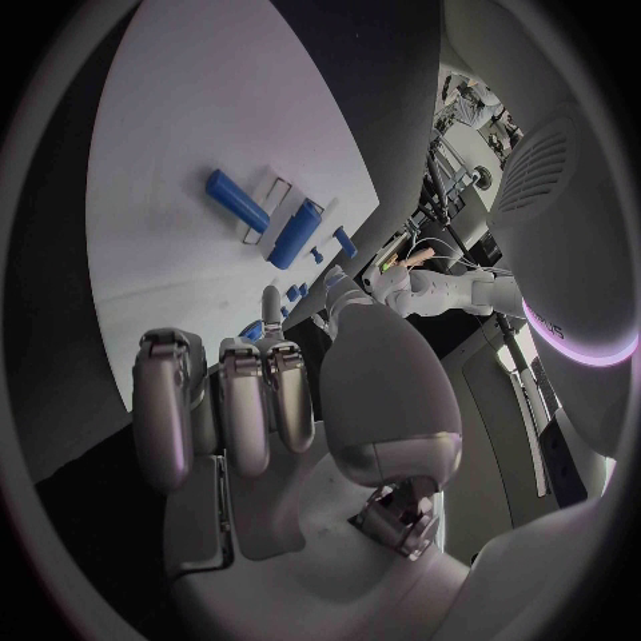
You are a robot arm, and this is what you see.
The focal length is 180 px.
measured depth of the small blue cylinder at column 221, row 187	8.6 cm
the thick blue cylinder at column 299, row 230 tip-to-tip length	6.1 cm
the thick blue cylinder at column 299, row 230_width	2.2 cm
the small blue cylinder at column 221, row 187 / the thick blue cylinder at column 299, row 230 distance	8.5 cm
